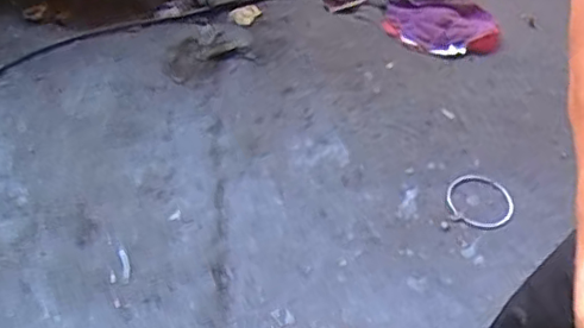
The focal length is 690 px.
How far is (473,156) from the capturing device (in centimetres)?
111.1

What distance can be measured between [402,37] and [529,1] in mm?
299

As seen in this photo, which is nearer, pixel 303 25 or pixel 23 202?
pixel 23 202

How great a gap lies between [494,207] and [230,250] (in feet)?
1.329

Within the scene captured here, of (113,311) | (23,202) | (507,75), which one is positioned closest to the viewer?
(113,311)

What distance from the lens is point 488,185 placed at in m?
1.074

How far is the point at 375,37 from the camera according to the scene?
128.5cm

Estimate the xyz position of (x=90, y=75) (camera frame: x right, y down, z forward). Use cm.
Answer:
(-33.3, -14.6, 114.1)

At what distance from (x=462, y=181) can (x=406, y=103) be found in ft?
0.585

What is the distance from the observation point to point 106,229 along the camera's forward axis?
944mm

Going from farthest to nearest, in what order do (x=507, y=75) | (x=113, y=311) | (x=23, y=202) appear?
(x=507, y=75), (x=23, y=202), (x=113, y=311)

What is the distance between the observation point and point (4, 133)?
1048 millimetres

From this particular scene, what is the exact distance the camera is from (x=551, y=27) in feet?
4.363

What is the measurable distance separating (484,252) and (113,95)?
0.625 meters

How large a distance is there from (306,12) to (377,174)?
0.410 m

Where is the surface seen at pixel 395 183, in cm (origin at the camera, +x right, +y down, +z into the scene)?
(15.6, 3.0, 105.4)

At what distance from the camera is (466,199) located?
41.47 inches

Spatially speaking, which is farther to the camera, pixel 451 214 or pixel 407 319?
pixel 451 214

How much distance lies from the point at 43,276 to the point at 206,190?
25.6 cm

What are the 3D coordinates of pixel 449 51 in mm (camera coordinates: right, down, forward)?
(285, -204, 1283)

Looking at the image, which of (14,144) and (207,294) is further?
(14,144)

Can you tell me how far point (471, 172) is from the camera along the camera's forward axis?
1.086 meters

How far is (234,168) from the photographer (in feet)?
3.450
